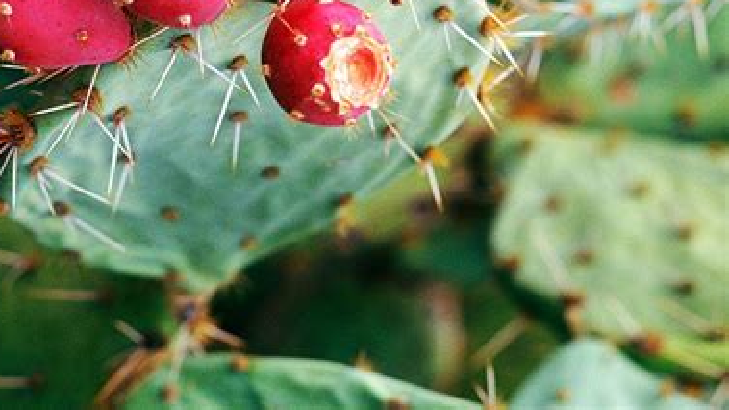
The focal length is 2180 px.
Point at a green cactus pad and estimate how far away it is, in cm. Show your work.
Position in the image: (272, 149)
Edges: (29, 226), (483, 41)
Apparent size = √((483 - 29)² + (226 - 41)²) = 490 px
Real size ≈ 14.9 cm
Distance = focal length × real size / apparent size = 2180 × 14.9 / 490 = 66.3 cm
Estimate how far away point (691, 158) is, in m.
0.893
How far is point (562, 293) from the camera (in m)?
0.820
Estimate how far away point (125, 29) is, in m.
0.574
